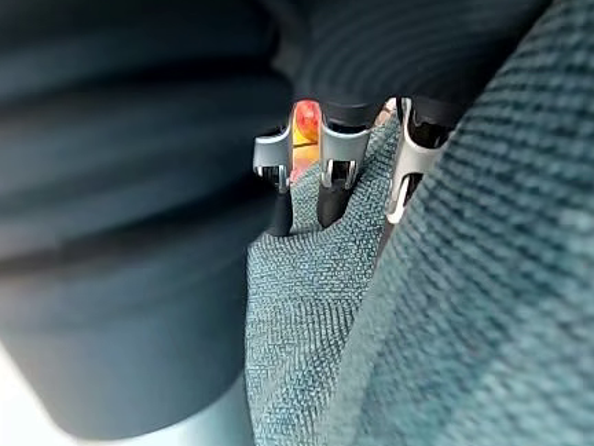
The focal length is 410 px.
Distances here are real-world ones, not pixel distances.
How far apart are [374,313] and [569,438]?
43mm

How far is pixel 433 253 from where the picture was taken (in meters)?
0.075

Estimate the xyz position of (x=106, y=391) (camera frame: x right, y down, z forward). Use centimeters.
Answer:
(-2.9, 2.5, 6.1)

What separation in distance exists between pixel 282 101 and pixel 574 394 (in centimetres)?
5.6

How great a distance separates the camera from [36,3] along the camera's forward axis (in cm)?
4.0

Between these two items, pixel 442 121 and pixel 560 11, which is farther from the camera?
pixel 442 121

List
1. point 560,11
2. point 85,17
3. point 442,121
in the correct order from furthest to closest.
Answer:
point 442,121, point 560,11, point 85,17

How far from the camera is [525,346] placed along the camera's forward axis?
0.058 meters

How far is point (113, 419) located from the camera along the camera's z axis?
0.208 feet

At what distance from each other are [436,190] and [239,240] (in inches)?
1.60

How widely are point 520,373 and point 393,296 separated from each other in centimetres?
2.9

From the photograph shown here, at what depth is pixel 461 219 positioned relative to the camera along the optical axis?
0.235ft

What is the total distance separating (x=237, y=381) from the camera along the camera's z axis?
0.236 feet

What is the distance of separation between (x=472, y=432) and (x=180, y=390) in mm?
47

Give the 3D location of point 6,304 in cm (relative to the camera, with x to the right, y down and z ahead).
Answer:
(-3.7, 1.0, 5.3)

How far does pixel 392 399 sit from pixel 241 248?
41 mm

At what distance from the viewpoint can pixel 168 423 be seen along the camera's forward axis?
6.5cm

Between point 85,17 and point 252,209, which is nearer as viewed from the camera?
point 85,17

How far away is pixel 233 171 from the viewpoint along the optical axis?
2.39 inches

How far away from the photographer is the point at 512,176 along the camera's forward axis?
2.55 inches

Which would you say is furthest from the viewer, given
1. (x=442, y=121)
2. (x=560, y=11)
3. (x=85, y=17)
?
(x=442, y=121)

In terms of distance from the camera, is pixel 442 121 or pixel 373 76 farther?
pixel 442 121

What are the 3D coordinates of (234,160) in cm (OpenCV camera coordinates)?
(-0.9, -0.9, 6.0)
